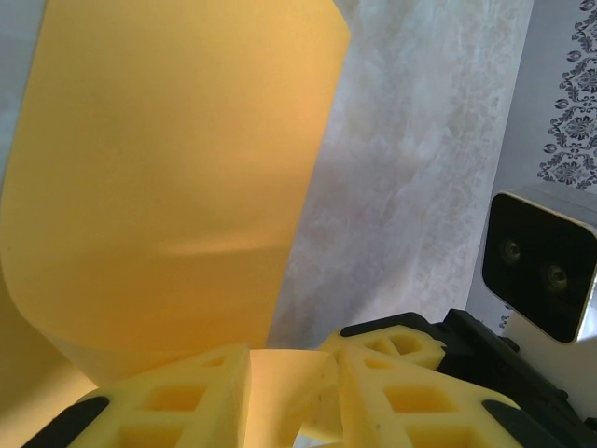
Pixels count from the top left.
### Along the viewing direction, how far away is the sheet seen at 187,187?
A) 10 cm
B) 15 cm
A

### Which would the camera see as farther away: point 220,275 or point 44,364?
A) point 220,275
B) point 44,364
A

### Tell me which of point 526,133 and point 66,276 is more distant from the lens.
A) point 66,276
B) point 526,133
B

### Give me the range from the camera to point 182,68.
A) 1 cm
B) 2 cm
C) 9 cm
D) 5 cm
C

